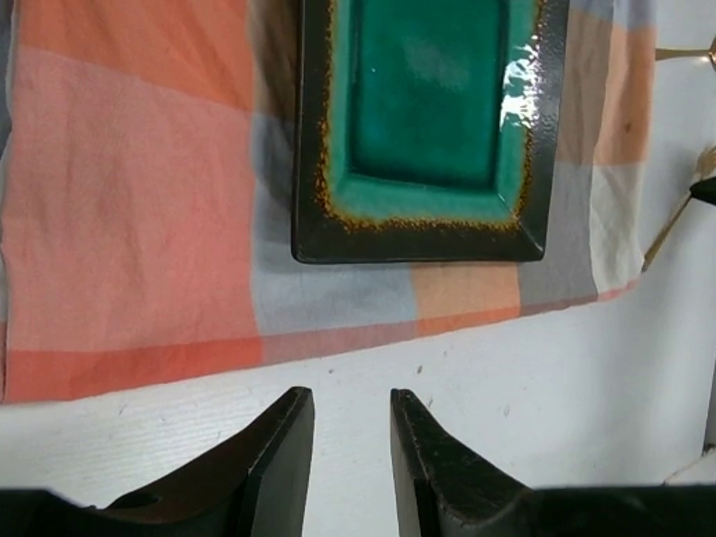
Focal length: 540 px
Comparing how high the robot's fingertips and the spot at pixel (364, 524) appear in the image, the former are higher.
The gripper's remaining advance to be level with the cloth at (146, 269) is 79 mm.
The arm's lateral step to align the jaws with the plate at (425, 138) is 38 mm right.
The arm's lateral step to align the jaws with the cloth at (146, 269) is 85 mm left.
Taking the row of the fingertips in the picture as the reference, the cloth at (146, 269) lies above it.
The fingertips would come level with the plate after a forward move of 196 mm.
